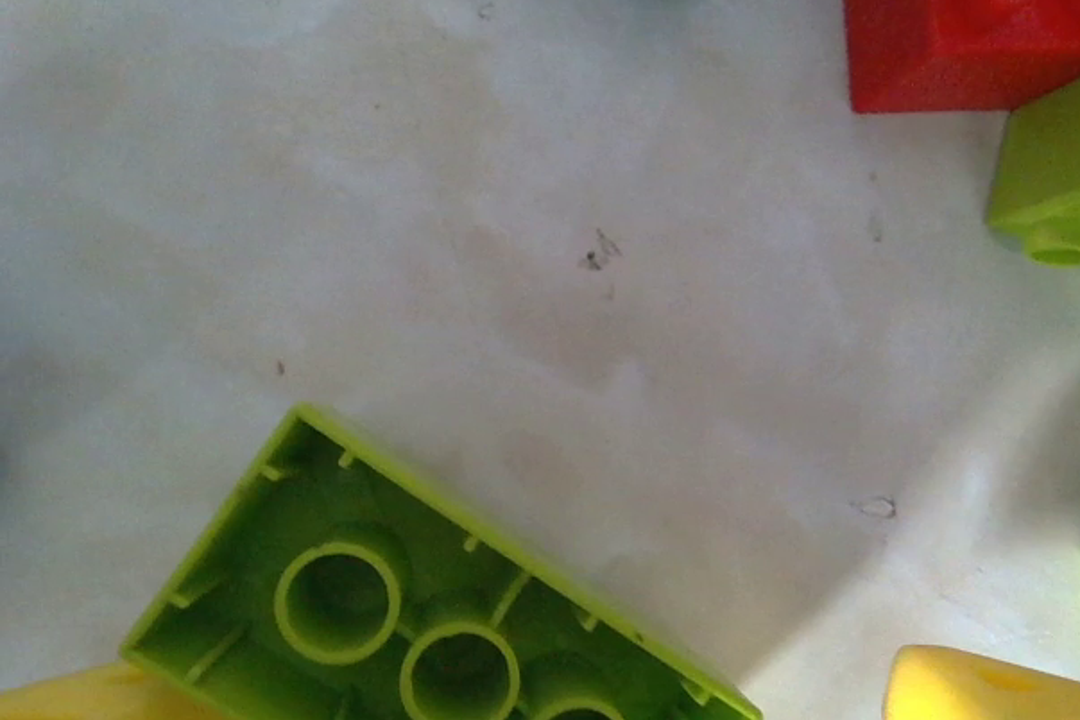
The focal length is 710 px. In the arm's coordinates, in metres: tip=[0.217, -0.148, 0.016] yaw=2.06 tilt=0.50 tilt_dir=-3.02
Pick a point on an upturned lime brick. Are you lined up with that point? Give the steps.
Upturned lime brick: pixel (450, 667)
Going straight down, the gripper lands at: (567, 678)
Error right in the picture ≈ -0.016 m
Error up in the picture ≈ 0.003 m
Picture right, in the arm's axes = (cos(yaw), sin(yaw)) = (cos(2.06), sin(2.06)) = (-0.470, 0.883)
Picture up, in the arm's axes = (-sin(yaw), cos(yaw)) = (-0.883, -0.470)
Move = error right × picture right + error up × picture up = -0.016 × (-0.470, 0.883) + 0.003 × (-0.883, -0.470) = (0.005, -0.016) m
New position = tip + move = (0.217, -0.148) + (0.005, -0.016) = (0.222, -0.164) m
Distance to move = √(0.005² + (-0.016)²) = 0.017 m
Lined up (within 0.02 m)? 0.017 < 0.02, so yes
